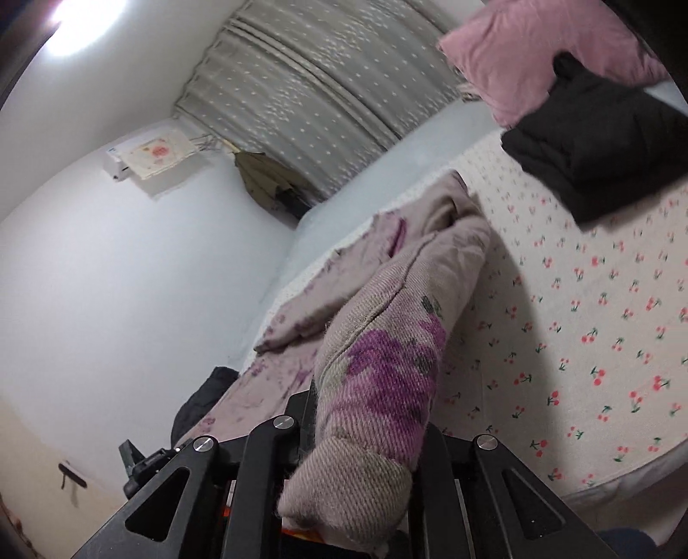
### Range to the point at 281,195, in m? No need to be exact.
It's roughly 2.46m from the lens.

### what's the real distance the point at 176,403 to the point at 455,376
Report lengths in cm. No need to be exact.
Estimated: 158cm.

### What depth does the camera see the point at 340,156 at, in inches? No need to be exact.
Maybe 91in.

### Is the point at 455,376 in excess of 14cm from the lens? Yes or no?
Yes.

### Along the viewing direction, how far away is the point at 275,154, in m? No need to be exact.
About 2.39m.

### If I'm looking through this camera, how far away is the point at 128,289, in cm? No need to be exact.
Estimated at 129cm.

